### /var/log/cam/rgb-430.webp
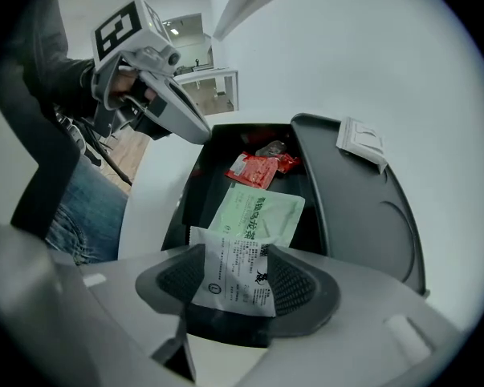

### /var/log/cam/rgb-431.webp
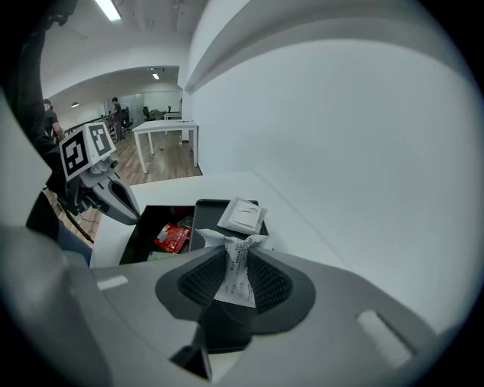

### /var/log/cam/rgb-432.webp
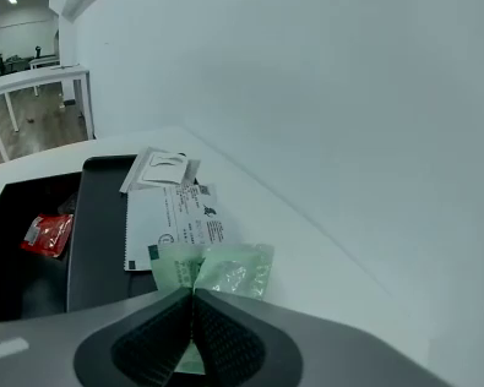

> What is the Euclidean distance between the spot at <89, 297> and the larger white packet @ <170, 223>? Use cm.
8.9 centimetres.
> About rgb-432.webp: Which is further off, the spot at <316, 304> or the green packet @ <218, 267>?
The spot at <316, 304>.
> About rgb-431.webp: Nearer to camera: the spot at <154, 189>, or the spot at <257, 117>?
The spot at <154, 189>.
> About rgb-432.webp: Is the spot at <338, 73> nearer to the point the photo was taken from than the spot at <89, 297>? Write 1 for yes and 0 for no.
0
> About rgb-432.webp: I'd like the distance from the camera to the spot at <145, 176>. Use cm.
17.9 centimetres.
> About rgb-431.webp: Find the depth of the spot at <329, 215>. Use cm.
27.1 centimetres.
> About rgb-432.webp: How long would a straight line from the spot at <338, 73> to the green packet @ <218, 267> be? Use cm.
31.8 centimetres.
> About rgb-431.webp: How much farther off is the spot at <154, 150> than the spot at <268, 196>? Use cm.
201.7 centimetres.
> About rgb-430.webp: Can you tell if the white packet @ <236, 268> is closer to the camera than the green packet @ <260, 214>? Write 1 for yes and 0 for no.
1
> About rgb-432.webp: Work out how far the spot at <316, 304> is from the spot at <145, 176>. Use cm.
27.7 centimetres.
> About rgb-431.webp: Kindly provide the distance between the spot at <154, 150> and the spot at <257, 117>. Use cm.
309.2 centimetres.
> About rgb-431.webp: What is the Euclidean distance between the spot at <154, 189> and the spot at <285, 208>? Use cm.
46.1 centimetres.
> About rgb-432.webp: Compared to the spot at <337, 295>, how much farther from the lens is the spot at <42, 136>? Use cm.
107.7 centimetres.
